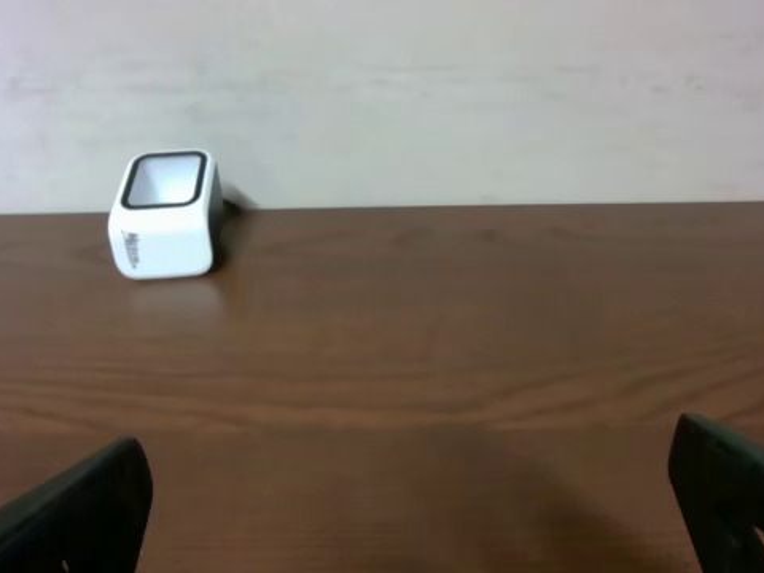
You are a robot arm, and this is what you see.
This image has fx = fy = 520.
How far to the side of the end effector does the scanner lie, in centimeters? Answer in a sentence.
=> To line the gripper up with the scanner, it needs to move 20.7 cm to the left.
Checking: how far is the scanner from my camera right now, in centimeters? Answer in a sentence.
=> The distance from the camera to the scanner is 45.7 cm.
